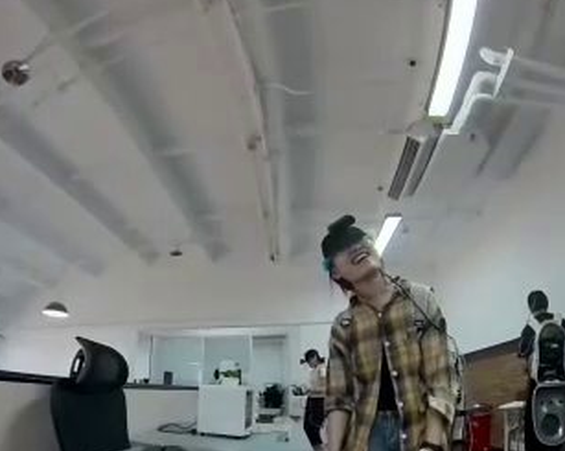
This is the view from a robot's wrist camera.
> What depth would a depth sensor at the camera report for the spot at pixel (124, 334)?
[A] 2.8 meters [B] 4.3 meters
B
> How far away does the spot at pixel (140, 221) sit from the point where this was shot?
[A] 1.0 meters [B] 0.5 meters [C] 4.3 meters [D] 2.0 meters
C
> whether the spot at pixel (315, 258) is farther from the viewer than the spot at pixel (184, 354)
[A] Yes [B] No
A
